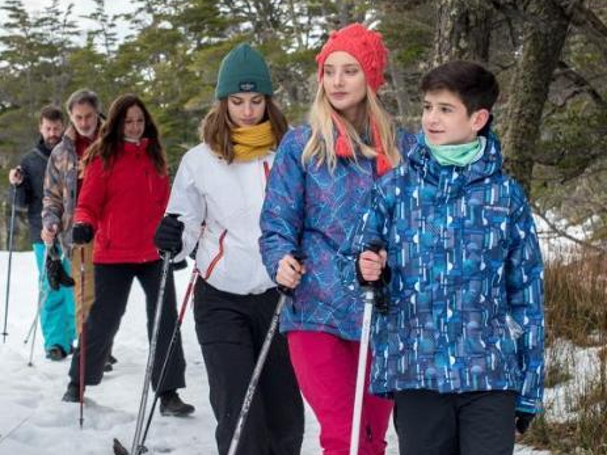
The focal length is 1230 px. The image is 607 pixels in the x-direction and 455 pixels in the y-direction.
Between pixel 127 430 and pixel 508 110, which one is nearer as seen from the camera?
pixel 127 430

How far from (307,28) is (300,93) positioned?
8.15 ft

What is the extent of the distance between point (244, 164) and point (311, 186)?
26.8 inches

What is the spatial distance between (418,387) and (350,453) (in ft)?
1.82

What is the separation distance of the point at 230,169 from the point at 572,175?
32.5 feet

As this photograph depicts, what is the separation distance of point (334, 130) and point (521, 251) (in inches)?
37.6

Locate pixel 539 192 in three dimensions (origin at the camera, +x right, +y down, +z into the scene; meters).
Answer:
(3.65, -0.56, 19.15)

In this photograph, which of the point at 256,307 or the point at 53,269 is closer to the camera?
the point at 256,307

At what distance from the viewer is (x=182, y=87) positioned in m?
37.5

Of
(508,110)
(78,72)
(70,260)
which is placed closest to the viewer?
(70,260)

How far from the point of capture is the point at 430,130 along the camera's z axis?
429 cm

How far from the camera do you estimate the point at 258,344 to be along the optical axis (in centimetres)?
550

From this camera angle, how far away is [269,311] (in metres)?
5.42

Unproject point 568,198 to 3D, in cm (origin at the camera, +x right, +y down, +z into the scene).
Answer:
(515, -57, 2416)

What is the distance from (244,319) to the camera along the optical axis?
542 cm

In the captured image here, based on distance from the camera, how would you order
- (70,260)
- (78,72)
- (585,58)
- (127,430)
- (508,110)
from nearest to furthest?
1. (127,430)
2. (70,260)
3. (508,110)
4. (585,58)
5. (78,72)

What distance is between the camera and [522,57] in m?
12.2

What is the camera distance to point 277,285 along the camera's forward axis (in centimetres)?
488

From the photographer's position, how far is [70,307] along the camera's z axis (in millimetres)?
10212

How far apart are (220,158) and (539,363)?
1839 mm

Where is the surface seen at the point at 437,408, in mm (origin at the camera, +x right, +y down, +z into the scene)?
(458, 619, 4297)

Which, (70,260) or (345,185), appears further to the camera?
(70,260)

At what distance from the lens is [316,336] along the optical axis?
486 cm
